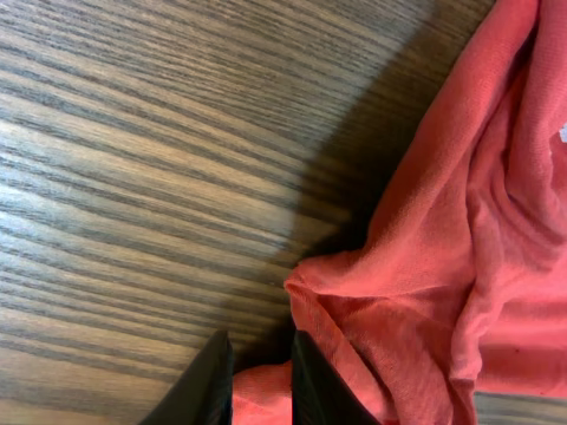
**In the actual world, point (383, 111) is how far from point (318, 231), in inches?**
1.9 inches

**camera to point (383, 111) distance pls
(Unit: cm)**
12.6 centimeters

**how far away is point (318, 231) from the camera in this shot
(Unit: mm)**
142 millimeters

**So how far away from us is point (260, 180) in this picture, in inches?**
5.0 inches

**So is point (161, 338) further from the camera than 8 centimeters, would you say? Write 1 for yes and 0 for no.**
1

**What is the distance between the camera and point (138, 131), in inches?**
4.3 inches

